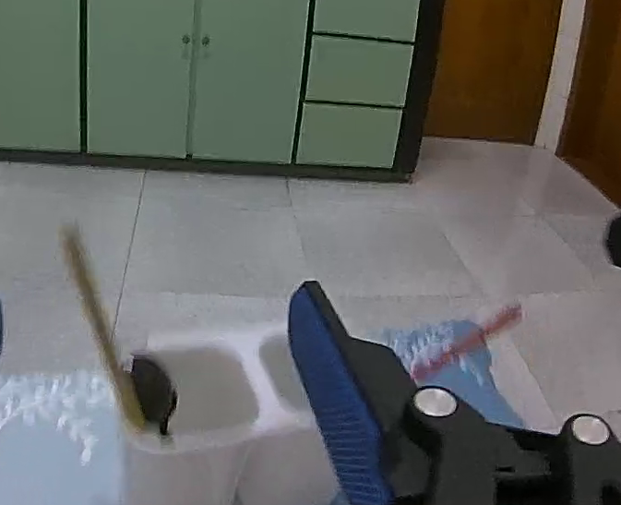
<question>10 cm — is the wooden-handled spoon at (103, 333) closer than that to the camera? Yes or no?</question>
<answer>No.</answer>
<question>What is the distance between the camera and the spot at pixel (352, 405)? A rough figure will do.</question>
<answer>9 cm.</answer>
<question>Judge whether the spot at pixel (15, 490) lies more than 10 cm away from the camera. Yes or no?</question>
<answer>Yes.</answer>
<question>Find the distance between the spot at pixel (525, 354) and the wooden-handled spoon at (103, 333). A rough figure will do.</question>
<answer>131 cm.</answer>
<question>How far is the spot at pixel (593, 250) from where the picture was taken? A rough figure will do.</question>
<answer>188 cm.</answer>
